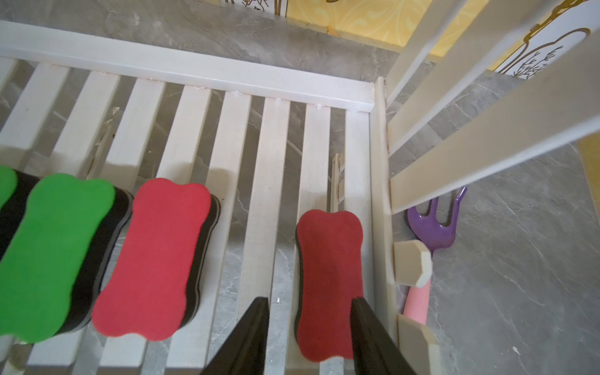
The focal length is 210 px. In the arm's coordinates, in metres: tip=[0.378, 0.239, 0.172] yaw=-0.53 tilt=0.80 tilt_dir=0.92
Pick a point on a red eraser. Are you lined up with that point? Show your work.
Red eraser: at (328, 233)
Spot straight below the gripper: (304, 304)
Gap right in the image ≈ 0.014 m
Gap up in the image ≈ 0.034 m
Image right, in the arm's axes = (cos(yaw), sin(yaw)) = (cos(-0.53), sin(-0.53)) = (0.863, -0.506)
Image up, in the arm's axes = (-sin(yaw), cos(yaw)) = (0.506, 0.863)
Move = gap right × image right + gap up × image up = 0.014 × (0.863, -0.506) + 0.034 × (0.506, 0.863) = (0.029, 0.022) m
Goal = tip + move = (0.378, 0.239) + (0.029, 0.022) = (0.407, 0.261) m
Length of the move = √(0.029² + 0.022²) = 0.036 m
Lined up (within 0.02 m)? 0.036 ≥ 0.02, so no
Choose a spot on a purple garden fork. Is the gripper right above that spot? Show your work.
Purple garden fork: at (438, 236)
Spot straight below the gripper: (304, 304)
Gap right in the image ≈ 0.199 m
Gap up in the image ≈ 0.055 m
Image right, in the arm's axes = (cos(yaw), sin(yaw)) = (cos(-0.53), sin(-0.53)) = (0.863, -0.506)
Image up, in the arm's axes = (-sin(yaw), cos(yaw)) = (0.506, 0.863)
Move = gap right × image right + gap up × image up = 0.199 × (0.863, -0.506) + 0.055 × (0.506, 0.863) = (0.200, -0.053) m
Goal = tip + move = (0.378, 0.239) + (0.200, -0.053) = (0.578, 0.186) m
Length of the move = √(0.200² + (-0.053)²) = 0.207 m
Lined up (within 0.02 m)? 0.207 ≥ 0.02, so no
